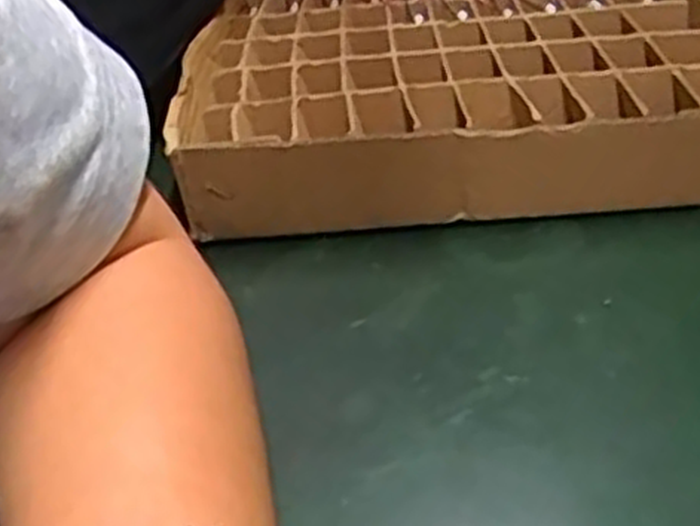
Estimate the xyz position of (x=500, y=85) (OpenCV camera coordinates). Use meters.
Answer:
(0.079, -0.093, 0.500)

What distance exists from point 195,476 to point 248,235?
21.9 centimetres

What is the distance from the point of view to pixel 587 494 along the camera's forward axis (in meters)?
0.328

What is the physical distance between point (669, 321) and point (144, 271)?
0.707 feet

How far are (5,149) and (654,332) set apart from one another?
0.259m

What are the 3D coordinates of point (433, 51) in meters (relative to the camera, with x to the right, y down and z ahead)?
(0.048, -0.123, 0.553)

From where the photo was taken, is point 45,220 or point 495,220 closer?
point 45,220

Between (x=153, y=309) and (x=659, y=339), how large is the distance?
0.665 feet

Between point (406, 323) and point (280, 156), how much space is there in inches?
4.04

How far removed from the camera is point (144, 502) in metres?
0.260

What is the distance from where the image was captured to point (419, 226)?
0.477 metres

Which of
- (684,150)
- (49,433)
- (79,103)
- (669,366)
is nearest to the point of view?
(49,433)

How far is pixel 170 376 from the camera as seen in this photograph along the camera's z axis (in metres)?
0.300

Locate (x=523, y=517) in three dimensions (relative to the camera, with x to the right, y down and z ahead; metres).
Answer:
(0.057, 0.083, 0.320)

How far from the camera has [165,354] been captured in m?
0.306

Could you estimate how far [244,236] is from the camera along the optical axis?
48.0cm

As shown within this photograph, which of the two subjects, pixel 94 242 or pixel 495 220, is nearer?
pixel 94 242

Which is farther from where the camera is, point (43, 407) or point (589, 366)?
point (589, 366)

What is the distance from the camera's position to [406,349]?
1.318ft

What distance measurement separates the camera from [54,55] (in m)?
0.313

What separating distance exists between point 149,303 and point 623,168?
0.791 feet

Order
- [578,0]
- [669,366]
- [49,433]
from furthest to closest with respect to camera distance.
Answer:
1. [578,0]
2. [669,366]
3. [49,433]

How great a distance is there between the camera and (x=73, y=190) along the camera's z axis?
0.308 meters
